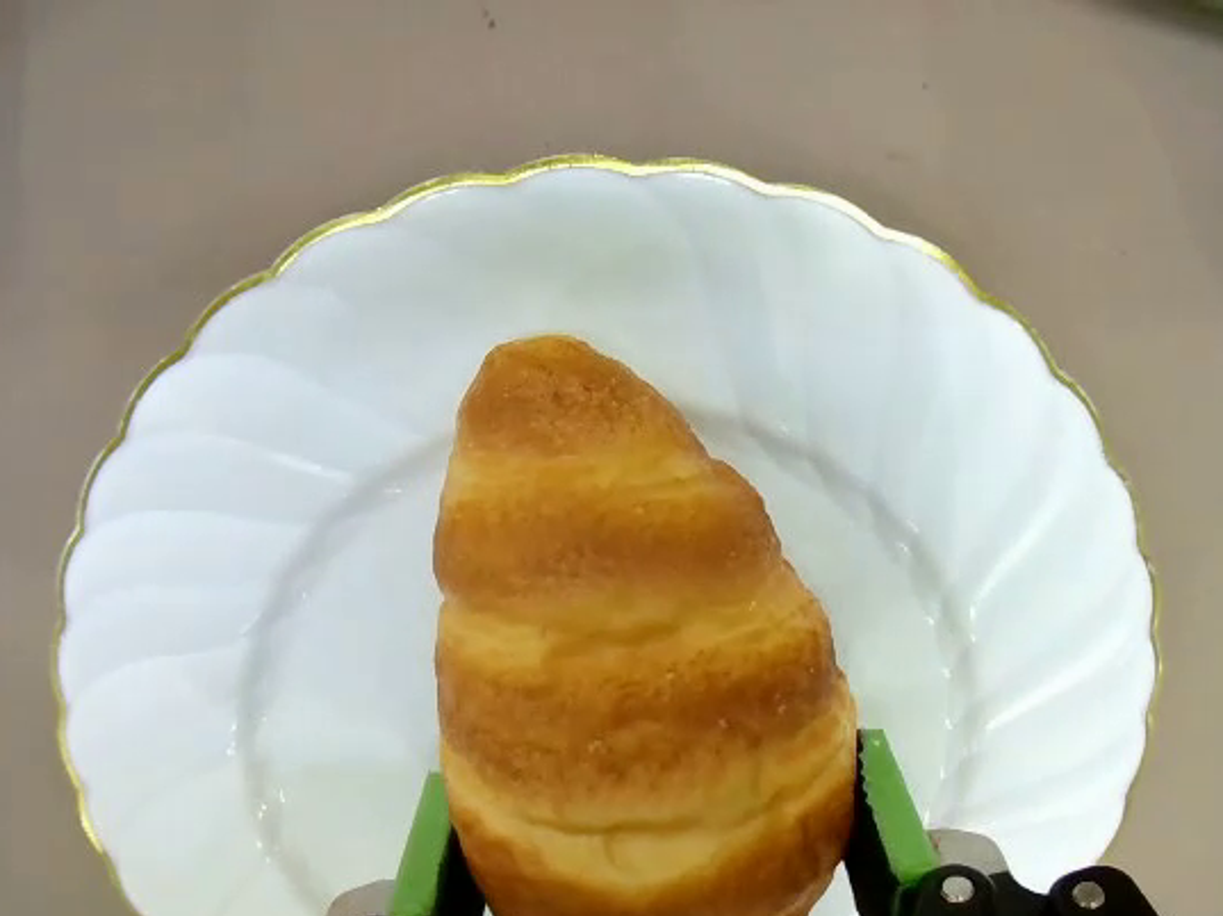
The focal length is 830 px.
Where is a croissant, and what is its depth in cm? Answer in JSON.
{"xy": [647, 712], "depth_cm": 10.4}
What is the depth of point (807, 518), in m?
0.134
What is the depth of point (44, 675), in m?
0.150
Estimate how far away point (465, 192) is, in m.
0.111
